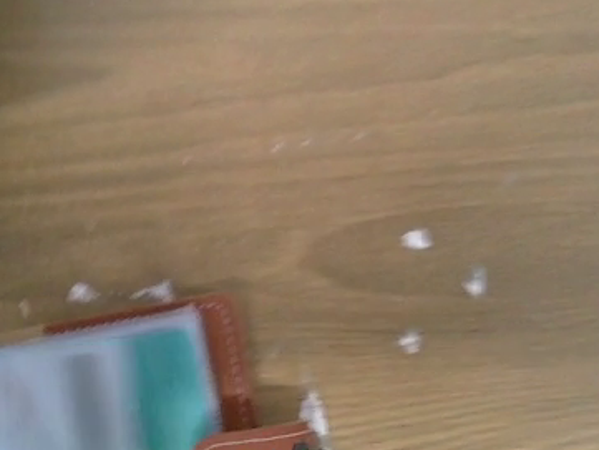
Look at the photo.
Judge whether pixel <72, 53> lies more than 40 cm away from the camera. No
I'm wondering how far pixel <258, 132> is from pixel <269, 246>. Measure in cm. Leave out the unit. 3.7
Camera-to-pixel <269, 246> range (cm)? Leave out the unit. 20.3
